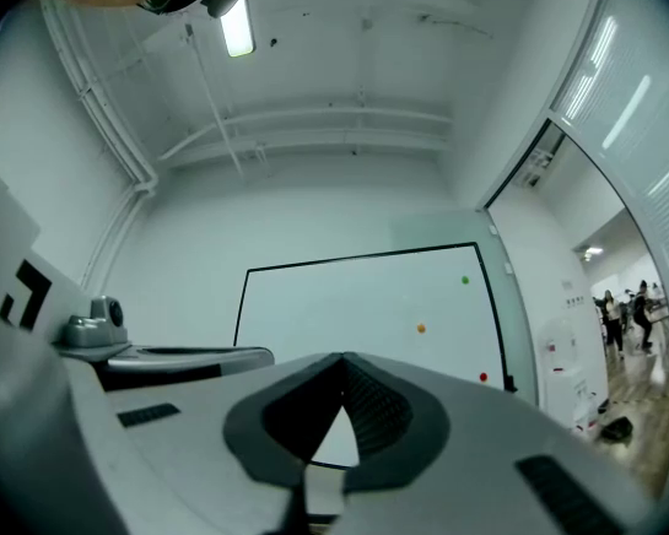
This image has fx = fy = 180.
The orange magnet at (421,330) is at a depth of 0.65 metres.
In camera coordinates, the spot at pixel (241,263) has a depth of 1.56 metres.
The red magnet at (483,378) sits 0.50 metres from the camera.
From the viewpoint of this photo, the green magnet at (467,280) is 0.66 metres away.
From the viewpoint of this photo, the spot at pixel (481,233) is 1.27 metres away.
